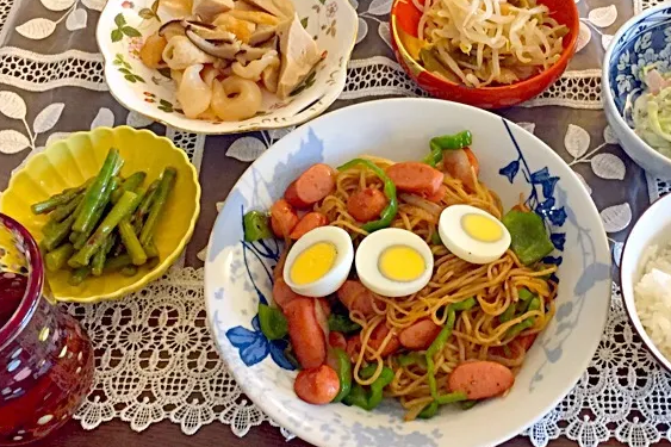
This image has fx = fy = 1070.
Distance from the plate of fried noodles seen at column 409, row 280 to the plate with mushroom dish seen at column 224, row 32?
200 millimeters
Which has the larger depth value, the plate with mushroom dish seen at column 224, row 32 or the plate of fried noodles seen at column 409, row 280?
The plate with mushroom dish
